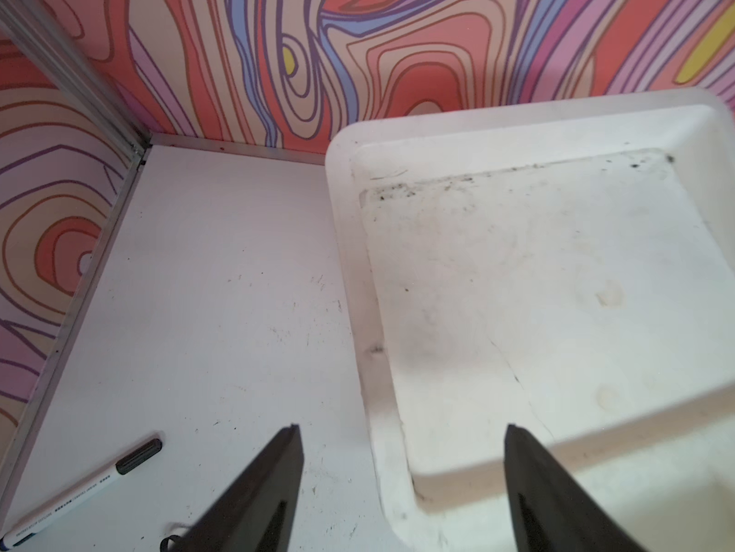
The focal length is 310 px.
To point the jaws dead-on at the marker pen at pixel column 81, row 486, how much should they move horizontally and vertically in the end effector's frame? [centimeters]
Go 32.9 cm left and 24.0 cm down.
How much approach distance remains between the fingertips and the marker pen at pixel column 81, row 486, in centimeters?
12.7 cm in the pointing direction.
